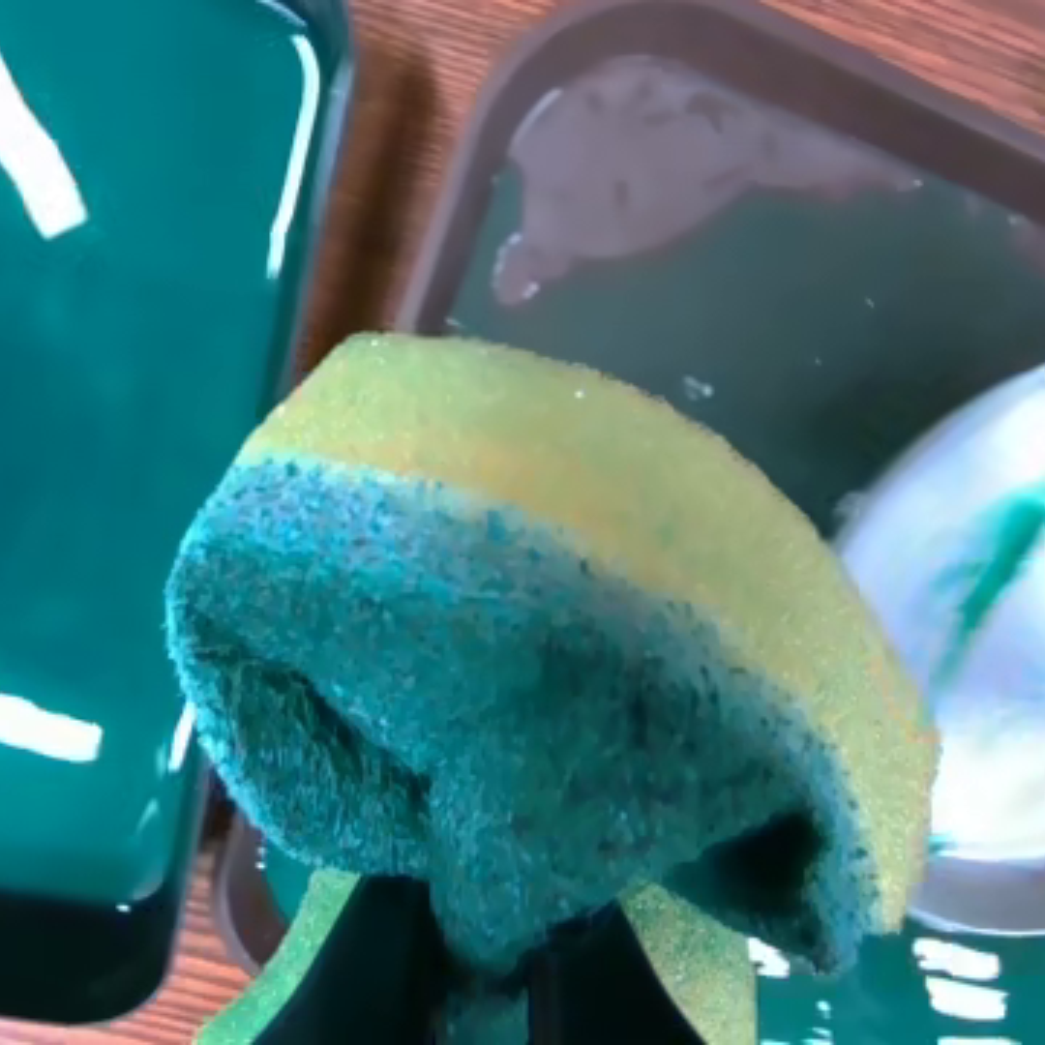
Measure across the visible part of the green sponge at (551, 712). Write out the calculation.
True size: about 4.4 cm
Endpoints: (432, 901), (723, 442)
Apparent size = sqrt((723 - 432)^2 + (901 - 442)^2) = 543 px
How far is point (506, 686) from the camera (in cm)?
7.0
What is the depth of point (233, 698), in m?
0.082
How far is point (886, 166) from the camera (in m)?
0.237
